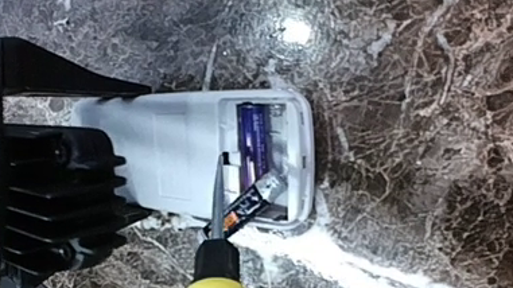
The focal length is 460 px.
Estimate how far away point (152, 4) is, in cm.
22.1
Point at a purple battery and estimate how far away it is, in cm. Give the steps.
Position in the image: (252, 115)
Edge pixels: (252, 103), (255, 180)
Size in the image = √((255 − 252)² + (180 − 103)²) = 77 px
Physical size ≈ 3.0 cm
Distance from the camera = focal length × physical size ÷ size in the image = 460 × 3.0 ÷ 77 = 17.9 cm
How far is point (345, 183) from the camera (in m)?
0.173
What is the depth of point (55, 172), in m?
0.103
